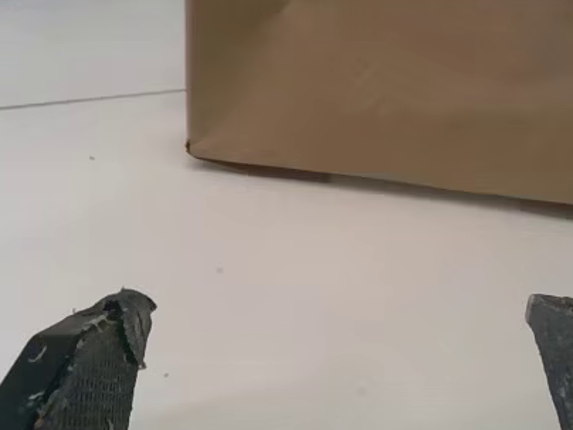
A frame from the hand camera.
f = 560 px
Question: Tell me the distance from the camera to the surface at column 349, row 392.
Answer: approx. 6.1 in

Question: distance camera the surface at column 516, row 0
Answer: approx. 7.3 in

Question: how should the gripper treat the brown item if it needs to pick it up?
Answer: grip it gently, since it looks like paper or cardboard that could crease or tear.

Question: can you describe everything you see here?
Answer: the view looks down at a pale, mostly bare surface with a few tiny specks and a thin dark line on the left. something brown that looks like paper or cardboard sits across the top right. two worn, dark gripper fingers poke in at the lower corners.

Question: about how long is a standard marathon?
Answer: about 42 kilometers

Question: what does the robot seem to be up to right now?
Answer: it might be moving toward the brown papery thing with its gripper open, but the exact task isn't clear.

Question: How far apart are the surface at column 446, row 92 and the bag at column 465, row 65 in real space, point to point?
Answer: approx. 0.4 in

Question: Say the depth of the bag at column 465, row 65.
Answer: approx. 7.8 in

